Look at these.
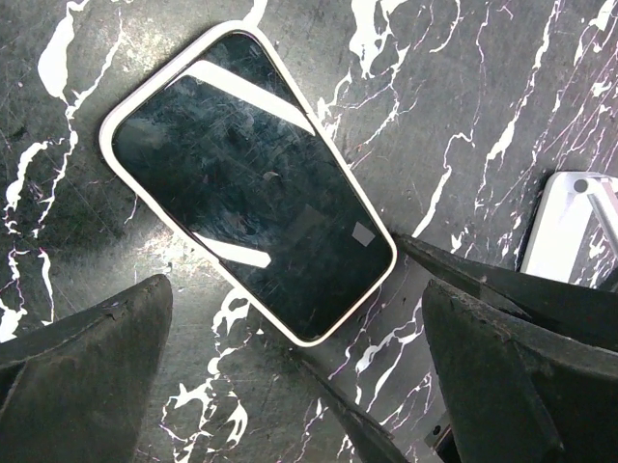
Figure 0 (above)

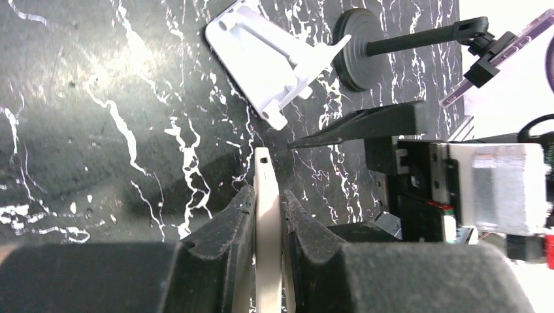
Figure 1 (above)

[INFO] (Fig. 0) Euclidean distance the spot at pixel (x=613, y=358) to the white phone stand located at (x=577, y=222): 29.5 centimeters
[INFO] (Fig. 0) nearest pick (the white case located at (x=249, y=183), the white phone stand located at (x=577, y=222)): The white case
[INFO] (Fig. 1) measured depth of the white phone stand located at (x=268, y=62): 29.2 centimeters
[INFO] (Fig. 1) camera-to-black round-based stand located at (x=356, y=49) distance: 37.2 centimeters
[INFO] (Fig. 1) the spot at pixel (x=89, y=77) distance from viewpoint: 20.1 centimeters
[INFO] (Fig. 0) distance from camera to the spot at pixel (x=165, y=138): 15.9 centimeters
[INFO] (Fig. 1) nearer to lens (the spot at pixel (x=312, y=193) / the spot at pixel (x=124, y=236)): The spot at pixel (x=124, y=236)
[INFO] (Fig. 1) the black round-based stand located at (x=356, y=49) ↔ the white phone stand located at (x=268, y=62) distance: 14.7 centimeters
